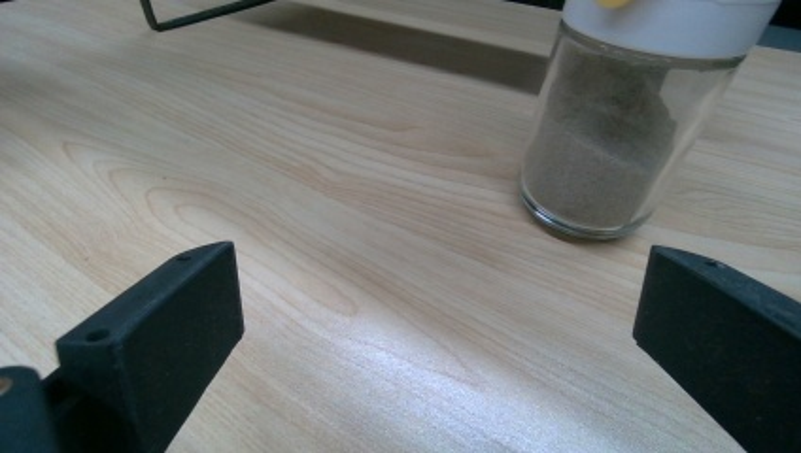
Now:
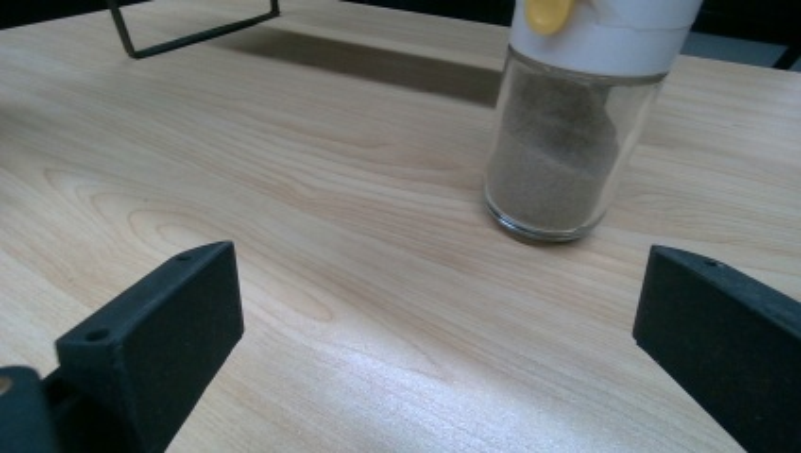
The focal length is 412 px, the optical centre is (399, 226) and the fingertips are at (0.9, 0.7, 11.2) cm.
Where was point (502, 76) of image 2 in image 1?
[551, 56]
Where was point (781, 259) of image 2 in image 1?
out of view
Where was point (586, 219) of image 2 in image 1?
[632, 217]
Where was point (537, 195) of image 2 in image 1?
[581, 189]
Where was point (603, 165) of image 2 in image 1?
[657, 159]
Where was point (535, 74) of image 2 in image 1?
[590, 54]
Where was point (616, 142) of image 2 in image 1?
[675, 134]
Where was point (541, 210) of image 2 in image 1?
[584, 205]
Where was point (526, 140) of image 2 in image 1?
[573, 128]
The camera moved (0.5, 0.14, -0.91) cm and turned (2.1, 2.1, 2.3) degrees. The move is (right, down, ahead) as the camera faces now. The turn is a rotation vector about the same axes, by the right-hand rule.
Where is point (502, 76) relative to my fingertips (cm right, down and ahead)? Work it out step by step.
In image 1: (551, 56)
Lens distortion: small
Without the rotation = (551, 56) rotated by (-2.1, -2.1, -2.3) degrees = (526, 70)
Disparity in x = 526 − 502 = 24 px
Pixels from centre = 526 − 399 = 127 px
Depth = (focal length × move right − pixels from centre × move ahead) / disparity = (412 × 0.5 − 127 × (-0.91)) / 24 = (206 − (-115.57)) / 24 = 321.57 / 24 = 13.4 cm
Right of the camera = (x − centre x) × depth / focal length = (502 − 399) × 13.4 / 412 = 3.4 cm
Down from the camera = (y − centre y) × depth / focal length = (76 − 226) × 13.4 / 412 = -4.9 cm
From the fingertips = (right, down, depth) − fingertips = (3.4, -4.9, 13.4) − (0.9, 0.7, 11.2) = (2.5, -5.6, 2.2) cm
Between the fingers? no
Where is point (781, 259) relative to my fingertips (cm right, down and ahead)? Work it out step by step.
In image 1: out of view, so can't triangulate
Depth ≈ 14.8 cm
Right of the camera = (x − centre x) × depth / focal length = (781 − 399) × 14.8 / 412 = 13.7 cm
Down from the camera = (y − centre y) × depth / focal length = (259 − 226) × 14.8 / 412 = 1.2 cm
From the fingertips = (right, down, depth) − fingertips = (13.7, 1.2, 14.8) − (0.9, 0.7, 11.2) = (12.8, 0.5, 3.6) cm
Between the fingers? no
